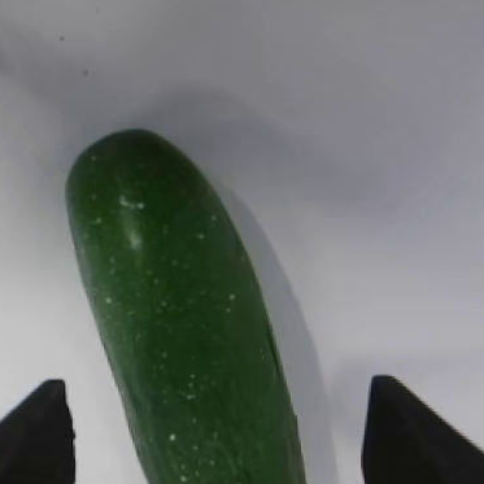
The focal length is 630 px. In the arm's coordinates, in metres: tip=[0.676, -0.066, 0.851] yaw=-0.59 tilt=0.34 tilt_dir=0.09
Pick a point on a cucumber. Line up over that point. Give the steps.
Cucumber: at (195, 376)
Where the gripper would land: (188, 378)
Gap right in the picture ≈ 0.002 m
Gap up in the picture ≈ 0.001 m
Picture right, in the arm's axes = (cos(yaw), sin(yaw)) = (cos(-0.59), sin(-0.59)) = (0.831, -0.556)
Picture up, in the arm's axes = (-sin(yaw), cos(yaw)) = (0.556, 0.831)
Move = gap right × picture right + gap up × picture up = 0.002 × (0.831, -0.556) + 0.001 × (0.556, 0.831) = (0.002, 0.000) m
Target = tip + move = (0.676, -0.066) + (0.002, 0.000) = (0.678, -0.066) m
Distance to move = √(0.002² + 0.000²) = 0.002 m
Lined up already (within 0.02 m)? 0.002 < 0.02, so yes
